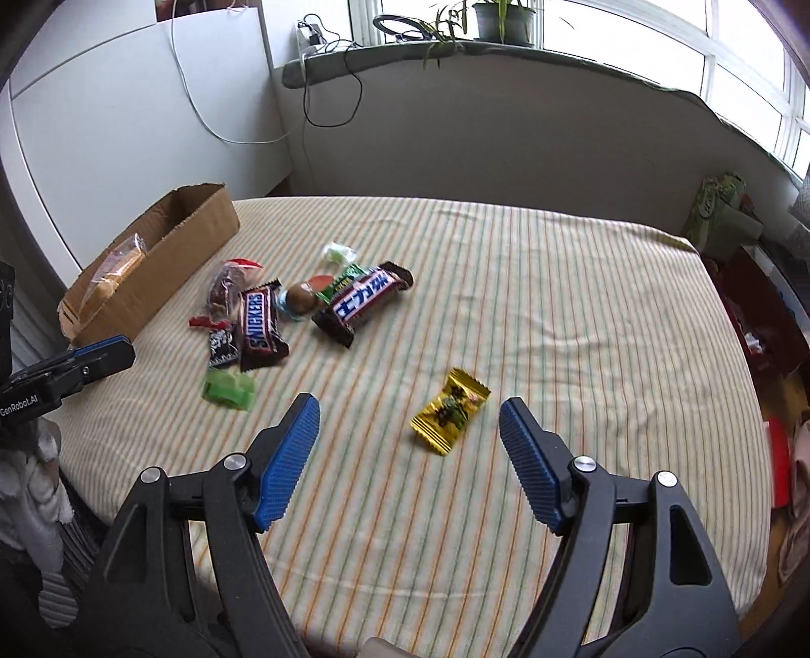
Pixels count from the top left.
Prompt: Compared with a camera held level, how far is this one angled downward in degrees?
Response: 51

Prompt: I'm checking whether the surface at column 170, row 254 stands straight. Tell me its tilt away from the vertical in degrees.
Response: 10

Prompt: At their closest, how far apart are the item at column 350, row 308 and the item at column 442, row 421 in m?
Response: 0.072

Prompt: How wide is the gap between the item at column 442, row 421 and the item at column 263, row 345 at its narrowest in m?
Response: 0.103

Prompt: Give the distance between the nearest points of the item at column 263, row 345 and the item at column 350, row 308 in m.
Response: 0.025

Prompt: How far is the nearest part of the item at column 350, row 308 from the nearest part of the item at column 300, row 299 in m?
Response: 0.016

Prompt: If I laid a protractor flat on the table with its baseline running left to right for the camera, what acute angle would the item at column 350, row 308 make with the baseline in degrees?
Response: 48

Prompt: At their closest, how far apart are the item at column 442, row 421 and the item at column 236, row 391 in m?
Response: 0.111

